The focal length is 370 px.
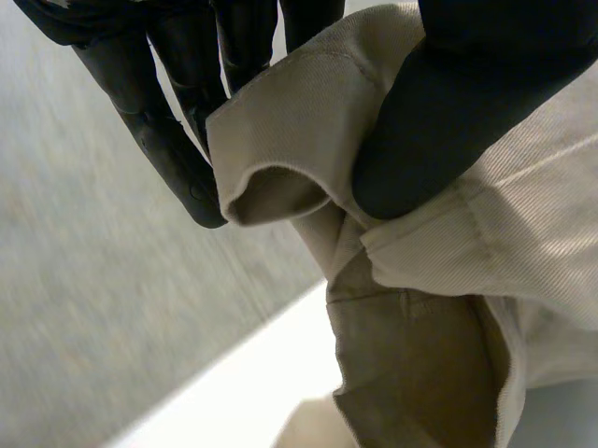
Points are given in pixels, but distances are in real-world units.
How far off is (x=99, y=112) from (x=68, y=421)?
0.512 m

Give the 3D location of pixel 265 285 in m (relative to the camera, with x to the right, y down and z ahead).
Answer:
(-0.070, 0.119, 0.754)

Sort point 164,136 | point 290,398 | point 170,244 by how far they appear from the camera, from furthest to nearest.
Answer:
point 170,244
point 290,398
point 164,136

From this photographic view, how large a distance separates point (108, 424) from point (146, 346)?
13.6 centimetres

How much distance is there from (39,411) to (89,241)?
0.900 feet

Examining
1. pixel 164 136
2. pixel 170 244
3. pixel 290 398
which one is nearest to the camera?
pixel 164 136

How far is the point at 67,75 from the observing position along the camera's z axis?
59.6 centimetres

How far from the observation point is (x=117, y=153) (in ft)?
2.064

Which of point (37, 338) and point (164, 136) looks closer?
point (164, 136)

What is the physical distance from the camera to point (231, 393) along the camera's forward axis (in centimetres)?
57.9

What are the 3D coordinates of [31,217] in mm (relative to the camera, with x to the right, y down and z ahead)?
(-419, -16, 567)

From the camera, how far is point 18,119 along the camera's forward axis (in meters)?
0.562

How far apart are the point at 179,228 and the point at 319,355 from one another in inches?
13.23

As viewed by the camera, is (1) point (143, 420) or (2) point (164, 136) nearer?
(2) point (164, 136)

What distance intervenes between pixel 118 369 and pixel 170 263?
0.197 metres

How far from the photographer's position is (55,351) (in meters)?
0.581

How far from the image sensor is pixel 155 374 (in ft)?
2.133

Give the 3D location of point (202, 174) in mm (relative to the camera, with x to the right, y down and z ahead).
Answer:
(-33, -18, 126)

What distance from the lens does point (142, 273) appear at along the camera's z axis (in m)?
0.644

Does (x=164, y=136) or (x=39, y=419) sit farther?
(x=39, y=419)

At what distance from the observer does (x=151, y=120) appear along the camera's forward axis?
120 millimetres

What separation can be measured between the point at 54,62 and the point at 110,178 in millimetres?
202

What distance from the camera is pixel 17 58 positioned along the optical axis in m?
0.564
